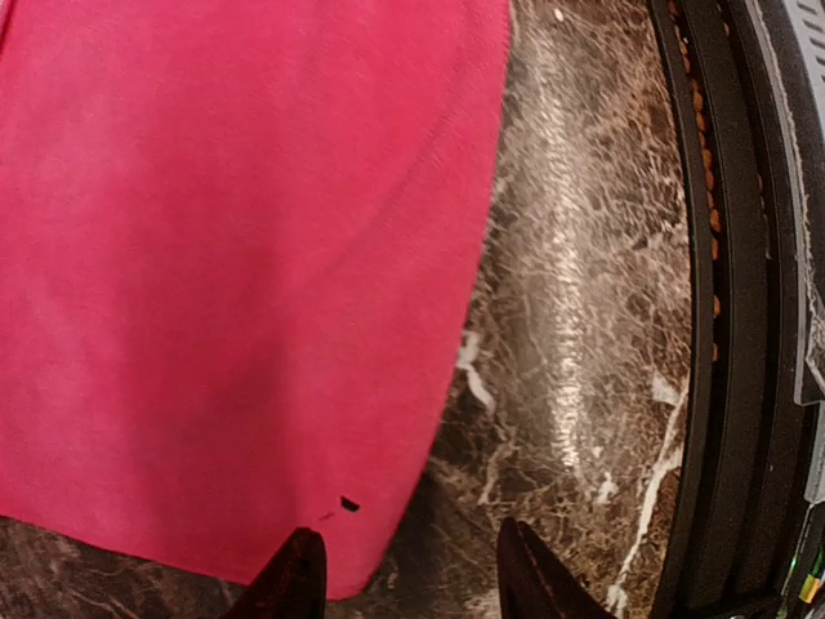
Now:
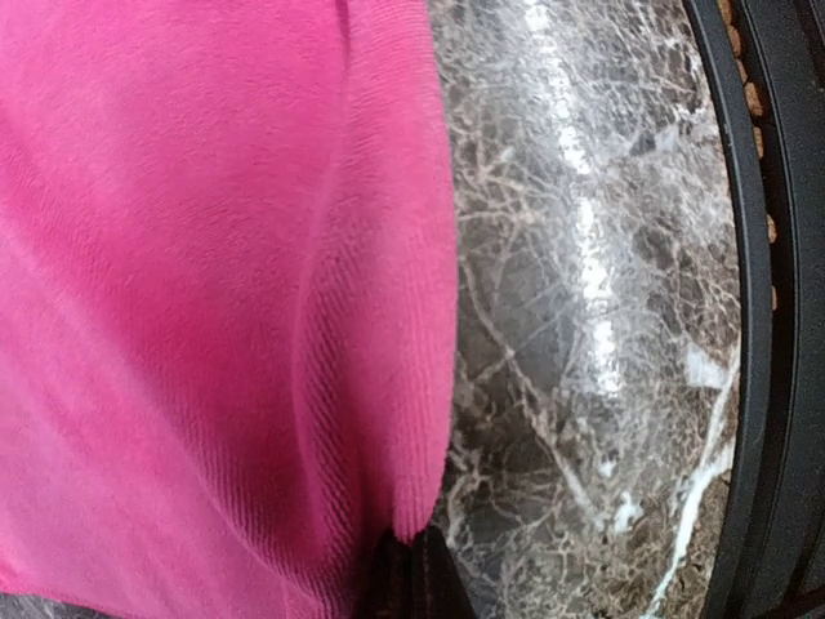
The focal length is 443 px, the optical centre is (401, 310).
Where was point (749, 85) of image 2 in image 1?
[713, 211]
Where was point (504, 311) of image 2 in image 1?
[545, 334]
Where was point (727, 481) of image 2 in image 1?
[678, 476]
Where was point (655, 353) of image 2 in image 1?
[633, 375]
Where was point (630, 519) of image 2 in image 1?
[609, 493]
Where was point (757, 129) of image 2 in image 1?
[714, 239]
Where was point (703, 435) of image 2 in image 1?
[661, 437]
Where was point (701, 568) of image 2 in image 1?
[658, 547]
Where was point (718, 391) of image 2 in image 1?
[673, 407]
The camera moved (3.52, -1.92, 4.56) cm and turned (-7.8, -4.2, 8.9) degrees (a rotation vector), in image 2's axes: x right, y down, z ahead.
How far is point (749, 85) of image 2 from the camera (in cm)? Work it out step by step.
Match in image 1: (713, 211)
Lens distortion: too large to triangulate
Depth ≈ 7.6 cm
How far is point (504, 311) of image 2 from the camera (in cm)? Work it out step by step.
Match in image 1: (545, 334)
Lens distortion: small
Without the rotation = (545, 334) rotated by (7.8, 4.2, -8.9) degrees = (580, 248)
Parallax in x = 580 − 504 = 76 px
Pixels from centre = 580 − 401 = 179 px
Depth = (focal length × move right − pixels from centre × move ahead) ÷ parallax = (443 × 3.52 − 179 × 4.56) ÷ 76 = (1559.36 − 816.24) ÷ 76 = 743.12 ÷ 76 = 9.8 cm
